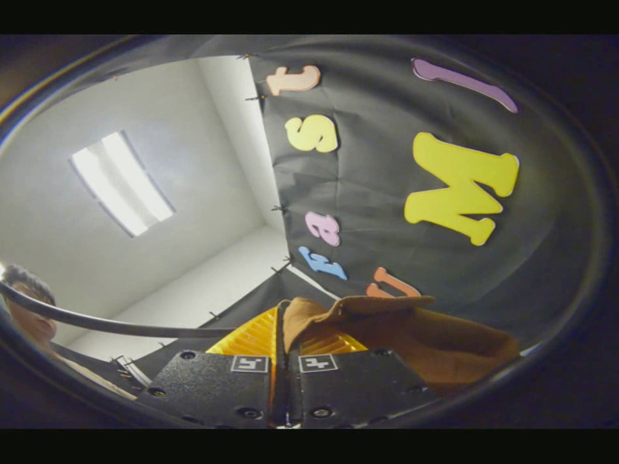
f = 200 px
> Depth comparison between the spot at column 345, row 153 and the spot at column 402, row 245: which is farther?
The spot at column 402, row 245 is further.
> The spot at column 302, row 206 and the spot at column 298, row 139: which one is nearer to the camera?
The spot at column 298, row 139, I think.
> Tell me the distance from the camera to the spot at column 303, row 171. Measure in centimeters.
Roughly 70.6 cm from the viewpoint.
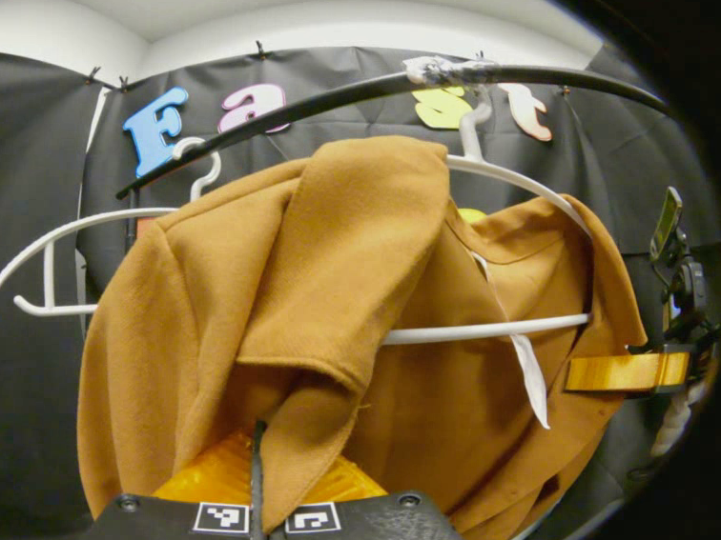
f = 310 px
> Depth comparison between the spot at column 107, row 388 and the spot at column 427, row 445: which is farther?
The spot at column 427, row 445 is further.
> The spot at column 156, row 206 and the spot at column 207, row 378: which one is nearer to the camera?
The spot at column 207, row 378, I think.
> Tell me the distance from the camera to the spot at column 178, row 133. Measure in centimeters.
Roughly 68.2 cm from the viewpoint.
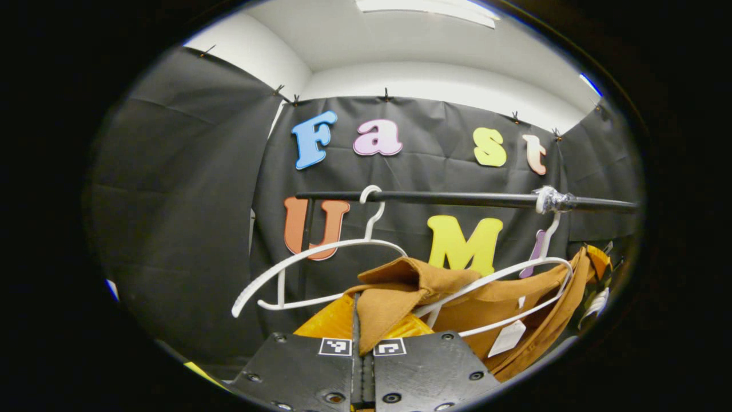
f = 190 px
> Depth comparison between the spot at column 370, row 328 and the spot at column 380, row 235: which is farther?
The spot at column 380, row 235 is further.
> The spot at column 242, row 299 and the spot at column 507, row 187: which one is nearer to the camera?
The spot at column 242, row 299, I think.
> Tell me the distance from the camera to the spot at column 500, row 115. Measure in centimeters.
Roughly 68.0 cm from the viewpoint.
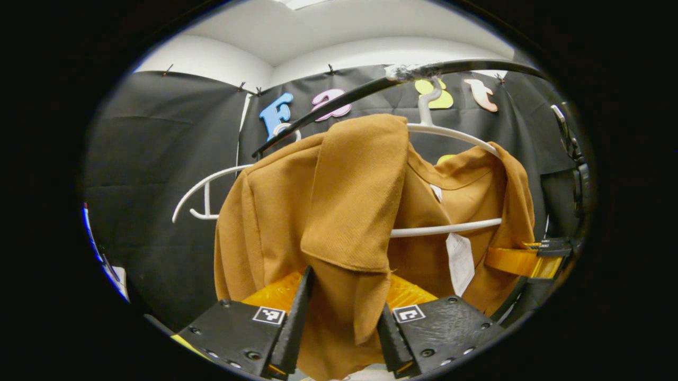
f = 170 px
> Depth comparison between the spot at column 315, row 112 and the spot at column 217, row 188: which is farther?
The spot at column 217, row 188 is further.
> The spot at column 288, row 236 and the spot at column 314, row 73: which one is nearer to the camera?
The spot at column 288, row 236, I think.
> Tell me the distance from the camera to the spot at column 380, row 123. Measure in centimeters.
Roughly 10.0 cm from the viewpoint.
